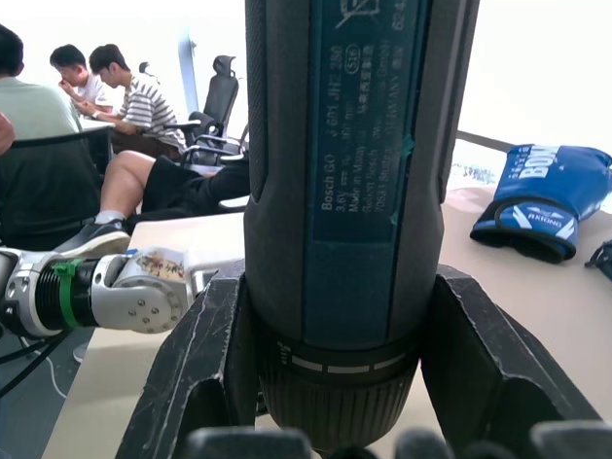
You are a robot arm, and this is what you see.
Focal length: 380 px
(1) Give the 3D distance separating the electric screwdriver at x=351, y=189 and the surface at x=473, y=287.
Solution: 3.3 centimeters
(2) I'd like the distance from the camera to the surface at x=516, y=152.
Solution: 65.3 centimeters
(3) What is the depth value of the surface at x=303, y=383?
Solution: 7.5 centimeters
